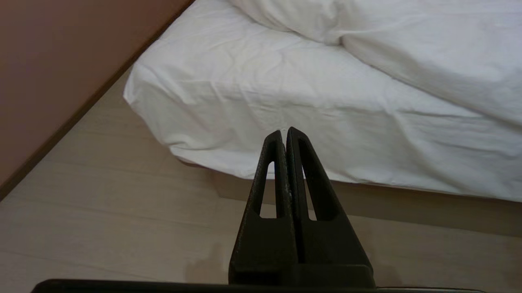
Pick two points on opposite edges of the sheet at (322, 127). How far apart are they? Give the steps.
Actual span ~ 92.9 cm
Opposite edges: (142, 55), (500, 198)
Apparent span = sqrt((500 - 142)**2 + (198 - 55)**2) = 386 px
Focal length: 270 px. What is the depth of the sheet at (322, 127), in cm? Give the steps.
Depth = focal length * actual span / apparent span = 270 * 92.9 / 386 = 65.0 cm
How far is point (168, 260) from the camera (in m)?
0.889
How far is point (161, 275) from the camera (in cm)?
85.7
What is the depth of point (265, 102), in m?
0.612
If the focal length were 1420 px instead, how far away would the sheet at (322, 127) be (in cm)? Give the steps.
Depth = focal length * actual span / apparent span = 1420 * 92.9 / 386 = 341.8 cm
